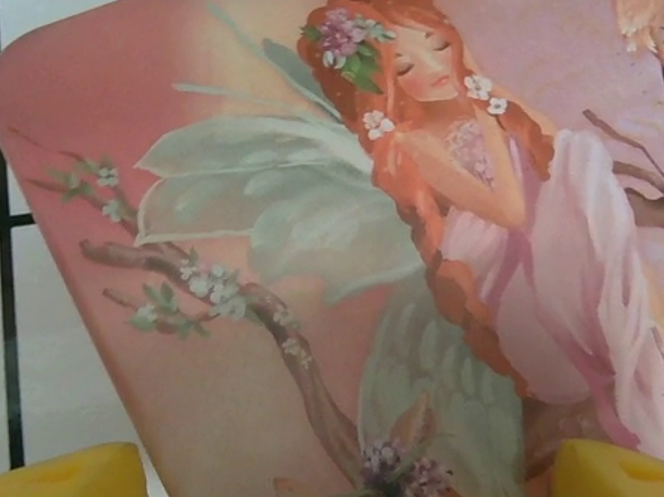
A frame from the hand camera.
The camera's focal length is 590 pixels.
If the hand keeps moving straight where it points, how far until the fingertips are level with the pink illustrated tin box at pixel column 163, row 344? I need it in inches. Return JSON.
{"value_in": 0.3}

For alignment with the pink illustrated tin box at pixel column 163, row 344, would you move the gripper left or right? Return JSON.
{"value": "left"}

